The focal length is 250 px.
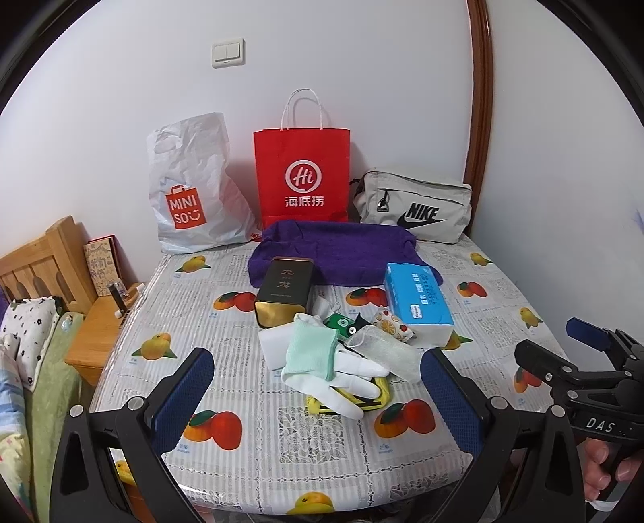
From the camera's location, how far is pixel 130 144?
1.642 feet

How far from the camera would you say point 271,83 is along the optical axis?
19.70 inches

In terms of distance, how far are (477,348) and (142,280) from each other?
40.65 inches

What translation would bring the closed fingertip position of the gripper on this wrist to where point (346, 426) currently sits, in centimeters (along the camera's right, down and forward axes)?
(3.5, 14.5, 13.3)

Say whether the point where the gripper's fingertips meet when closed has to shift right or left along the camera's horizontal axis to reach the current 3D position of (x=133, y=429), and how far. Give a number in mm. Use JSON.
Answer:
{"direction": "left", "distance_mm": 56}

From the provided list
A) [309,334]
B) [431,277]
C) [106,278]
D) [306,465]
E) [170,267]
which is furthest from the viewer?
[106,278]

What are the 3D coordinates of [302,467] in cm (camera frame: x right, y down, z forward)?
(-1.8, 21.2, 22.0)

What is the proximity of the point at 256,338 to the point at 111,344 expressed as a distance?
1.749 feet

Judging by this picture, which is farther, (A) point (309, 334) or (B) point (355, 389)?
(A) point (309, 334)

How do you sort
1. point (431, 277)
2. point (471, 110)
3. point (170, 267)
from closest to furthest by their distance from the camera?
1. point (431, 277)
2. point (170, 267)
3. point (471, 110)

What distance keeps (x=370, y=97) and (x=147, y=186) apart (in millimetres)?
720

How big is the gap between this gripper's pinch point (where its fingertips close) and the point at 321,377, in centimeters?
17.3

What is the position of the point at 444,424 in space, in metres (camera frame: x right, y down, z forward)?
(0.166, 0.190, 0.253)

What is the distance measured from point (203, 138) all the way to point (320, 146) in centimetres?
26.4

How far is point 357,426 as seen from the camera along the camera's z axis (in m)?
0.263

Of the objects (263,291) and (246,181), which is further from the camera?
(246,181)

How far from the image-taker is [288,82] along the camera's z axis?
506mm

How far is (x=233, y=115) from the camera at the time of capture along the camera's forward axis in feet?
1.762

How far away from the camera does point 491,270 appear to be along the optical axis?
54.2cm

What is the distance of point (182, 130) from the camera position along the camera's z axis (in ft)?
1.206

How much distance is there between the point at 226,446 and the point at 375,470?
0.178 m

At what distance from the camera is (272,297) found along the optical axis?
36.2 centimetres

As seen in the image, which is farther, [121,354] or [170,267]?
[170,267]

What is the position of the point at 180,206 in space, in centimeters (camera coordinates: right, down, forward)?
(-30.2, -16.0, 46.9)

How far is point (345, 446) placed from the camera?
0.794ft

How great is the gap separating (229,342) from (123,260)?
0.689m

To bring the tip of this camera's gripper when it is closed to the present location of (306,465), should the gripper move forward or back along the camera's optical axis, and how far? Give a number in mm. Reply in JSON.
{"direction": "forward", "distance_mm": 92}
